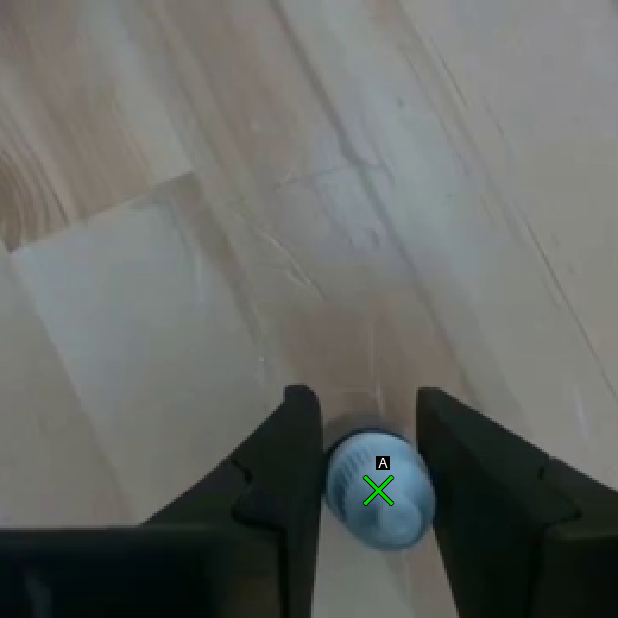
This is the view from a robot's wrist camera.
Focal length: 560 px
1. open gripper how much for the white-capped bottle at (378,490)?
1.7 cm wide.
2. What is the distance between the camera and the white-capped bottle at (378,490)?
Approximately 7.9 cm.
